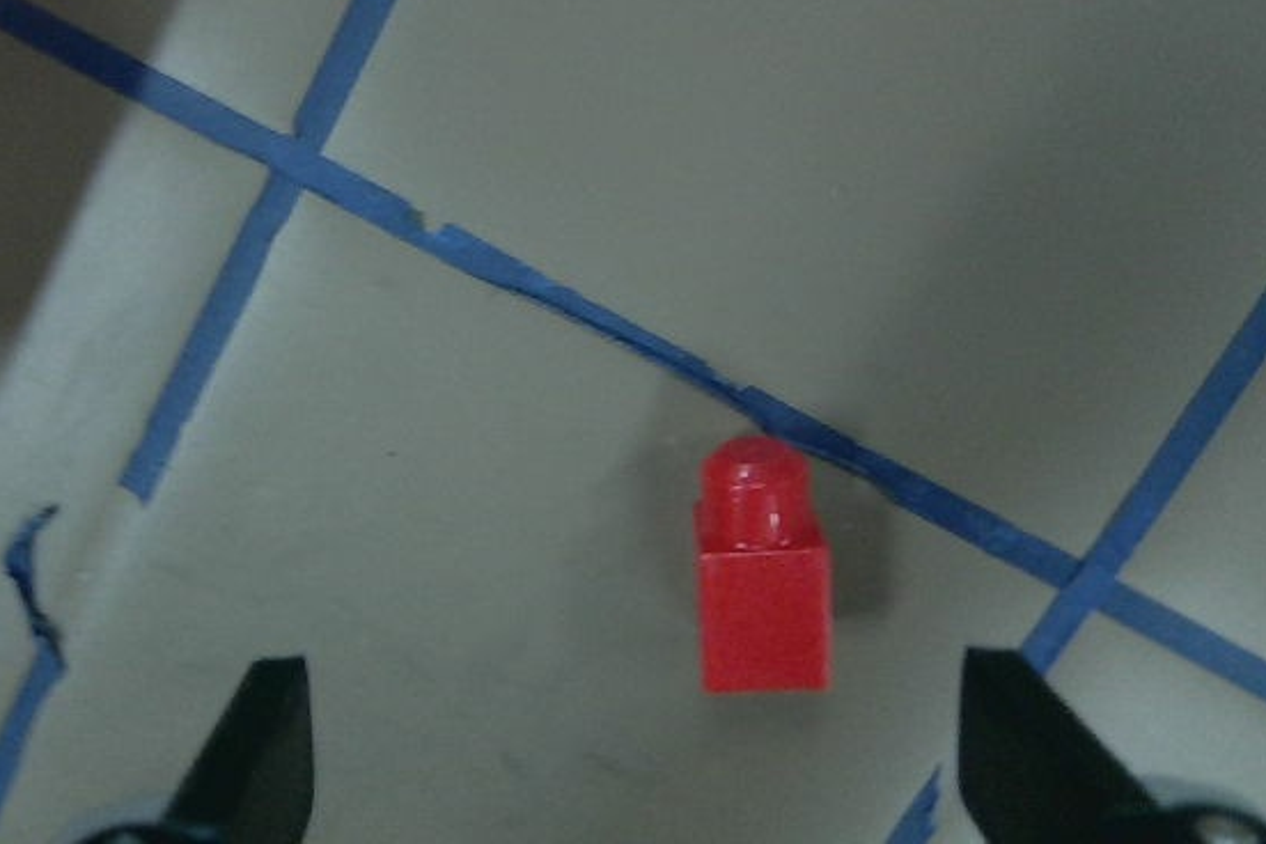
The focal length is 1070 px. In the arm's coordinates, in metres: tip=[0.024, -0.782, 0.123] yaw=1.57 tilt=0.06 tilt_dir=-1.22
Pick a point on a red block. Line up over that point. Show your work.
Red block: pixel (762, 546)
Where the gripper would land: (621, 452)
Offset right in the image ≈ 0.033 m
Offset up in the image ≈ -0.016 m
Image right, in the arm's axes = (cos(yaw), sin(yaw)) = (cos(1.57), sin(1.57)) = (0.001, 1.000)
Image up, in the arm's axes = (-sin(yaw), cos(yaw)) = (-1.000, 0.001)
Move = offset right · image right + offset up · image up = 0.033 · (0.001, 1.000) + (-0.016) · (-1.000, 0.001) = (0.016, 0.033) m
Target = tip + move = (0.024, -0.782) + (0.016, 0.033) = (0.040, -0.749) m
Distance to move = √(0.016² + 0.033²) = 0.037 m
Lined up before moving (within 0.02 m)? 0.037 ≥ 0.02, so no
